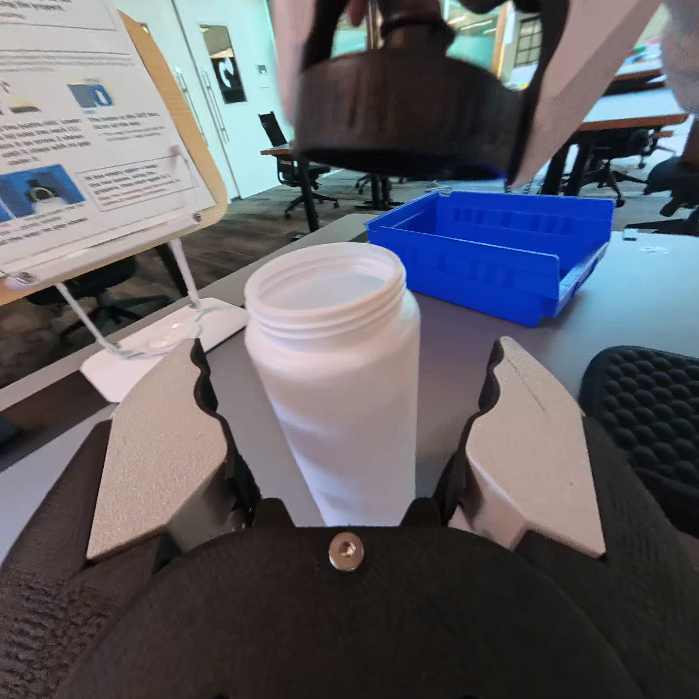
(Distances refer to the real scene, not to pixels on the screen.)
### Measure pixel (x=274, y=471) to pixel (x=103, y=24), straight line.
~51.4 cm

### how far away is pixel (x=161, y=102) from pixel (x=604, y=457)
Estimated: 53.9 cm.

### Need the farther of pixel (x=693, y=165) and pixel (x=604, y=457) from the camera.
The more distant is pixel (x=693, y=165).

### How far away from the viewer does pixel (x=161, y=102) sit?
36.9 cm, roughly.

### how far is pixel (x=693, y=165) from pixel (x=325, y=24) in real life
My estimate is 232.0 cm.

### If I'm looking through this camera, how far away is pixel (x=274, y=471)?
Estimated at 26.9 cm.

